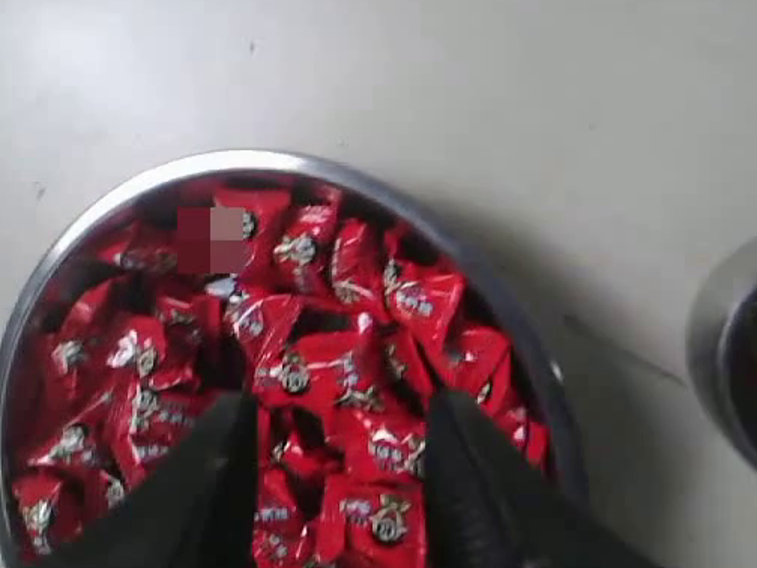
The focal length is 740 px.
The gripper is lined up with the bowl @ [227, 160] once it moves 3.9cm left and 0.9cm up.
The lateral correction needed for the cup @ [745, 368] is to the right.
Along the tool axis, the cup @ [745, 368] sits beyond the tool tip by 4.6cm.
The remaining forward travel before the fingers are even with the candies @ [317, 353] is 13.0cm.
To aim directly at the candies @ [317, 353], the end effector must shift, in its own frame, down.
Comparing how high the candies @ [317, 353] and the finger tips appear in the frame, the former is higher.
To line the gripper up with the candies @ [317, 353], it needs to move 0.8cm left.
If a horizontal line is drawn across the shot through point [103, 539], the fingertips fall above it.
